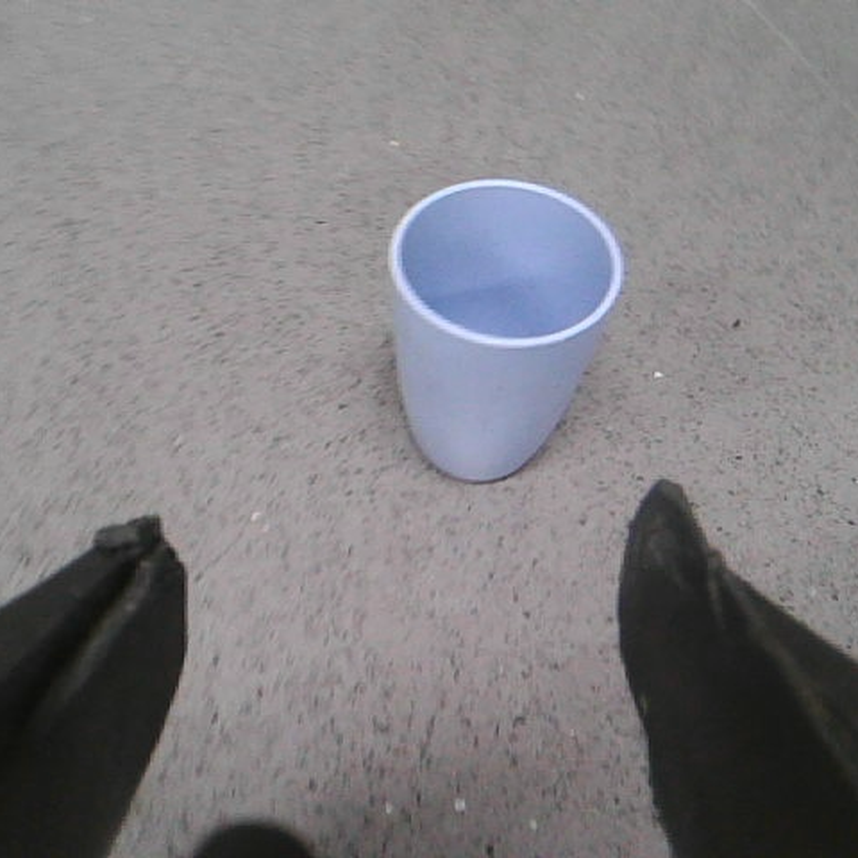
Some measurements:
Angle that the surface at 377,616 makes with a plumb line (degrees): 90°
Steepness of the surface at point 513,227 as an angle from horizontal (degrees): 86°
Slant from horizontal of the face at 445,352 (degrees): 85°
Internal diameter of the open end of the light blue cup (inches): 2.9 inches
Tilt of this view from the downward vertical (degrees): 35°
